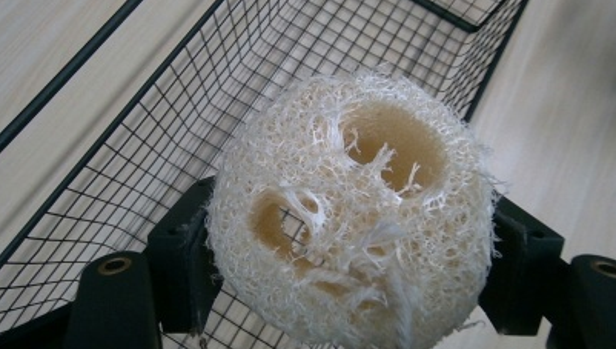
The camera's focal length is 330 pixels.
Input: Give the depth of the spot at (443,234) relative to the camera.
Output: It's roughly 6 cm from the lens.
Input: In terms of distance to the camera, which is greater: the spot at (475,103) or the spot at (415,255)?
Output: The spot at (475,103) is further away.
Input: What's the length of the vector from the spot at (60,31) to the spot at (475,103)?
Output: They're about 29 cm apart.
